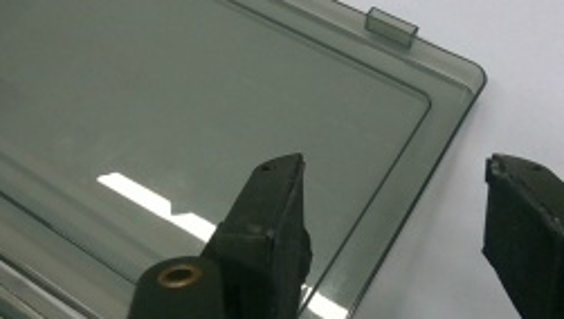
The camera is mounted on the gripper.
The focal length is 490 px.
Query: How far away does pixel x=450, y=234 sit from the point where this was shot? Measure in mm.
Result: about 156 mm
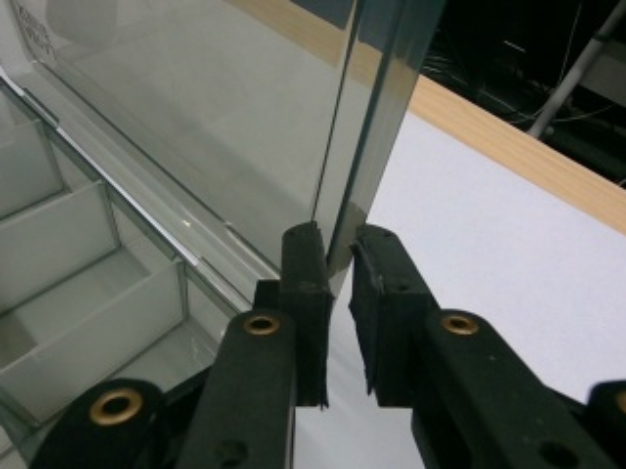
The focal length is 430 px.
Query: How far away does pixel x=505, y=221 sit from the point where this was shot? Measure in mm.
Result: about 248 mm
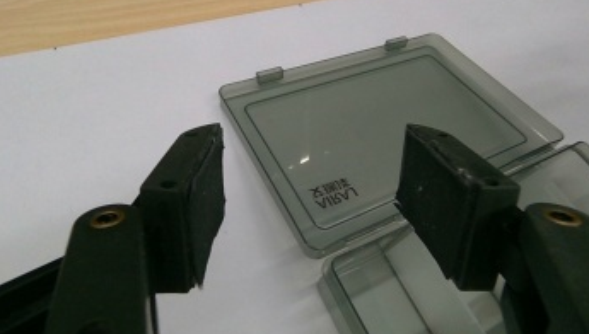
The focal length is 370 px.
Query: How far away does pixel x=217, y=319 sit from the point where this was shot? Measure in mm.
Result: about 190 mm
